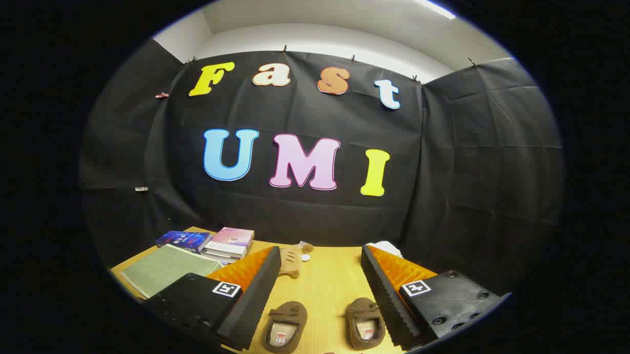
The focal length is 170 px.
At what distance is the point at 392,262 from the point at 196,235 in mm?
849

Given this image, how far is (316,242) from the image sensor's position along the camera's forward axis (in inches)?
35.20

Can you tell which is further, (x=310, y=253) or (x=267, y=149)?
(x=267, y=149)

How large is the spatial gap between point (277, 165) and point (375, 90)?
2.842 feet

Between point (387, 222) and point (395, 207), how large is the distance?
0.125 meters

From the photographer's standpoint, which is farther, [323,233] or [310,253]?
[323,233]

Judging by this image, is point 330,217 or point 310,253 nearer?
point 310,253

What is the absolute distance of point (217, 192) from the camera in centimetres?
83.7

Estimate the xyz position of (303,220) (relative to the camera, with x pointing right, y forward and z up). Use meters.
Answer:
(-0.066, 0.885, -0.273)

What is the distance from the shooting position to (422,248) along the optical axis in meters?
0.830

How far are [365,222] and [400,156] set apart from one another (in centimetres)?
53.3

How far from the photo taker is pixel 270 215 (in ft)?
2.835

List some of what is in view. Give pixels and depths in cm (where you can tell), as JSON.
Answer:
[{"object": "blue book", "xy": [184, 240]}, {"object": "tan plush toy", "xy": [294, 260], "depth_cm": 54.4}, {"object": "green mat", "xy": [160, 276]}, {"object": "wooden table", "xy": [325, 287], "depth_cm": 44.4}]

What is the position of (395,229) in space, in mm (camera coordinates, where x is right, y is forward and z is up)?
(532, 987, -400)

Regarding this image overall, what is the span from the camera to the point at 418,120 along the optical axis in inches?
40.19

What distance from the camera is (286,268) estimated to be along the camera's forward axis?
0.505 meters

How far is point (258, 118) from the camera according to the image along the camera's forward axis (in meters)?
0.836

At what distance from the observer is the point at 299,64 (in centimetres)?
86.1
